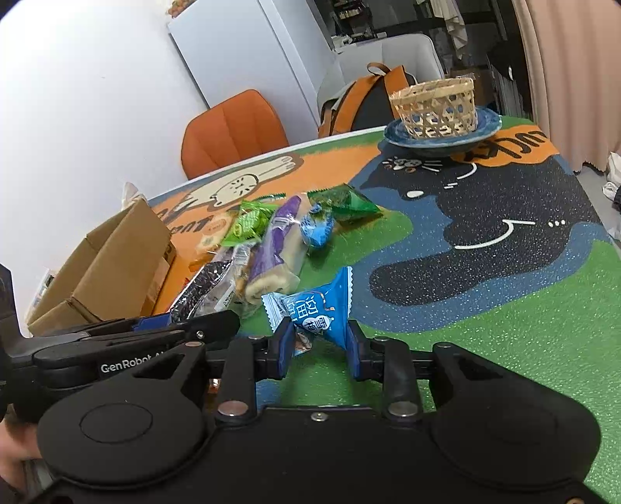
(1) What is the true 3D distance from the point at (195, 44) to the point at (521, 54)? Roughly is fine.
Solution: 1.64 m
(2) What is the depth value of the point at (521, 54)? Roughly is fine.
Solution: 0.95 m
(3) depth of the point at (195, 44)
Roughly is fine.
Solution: 0.98 m
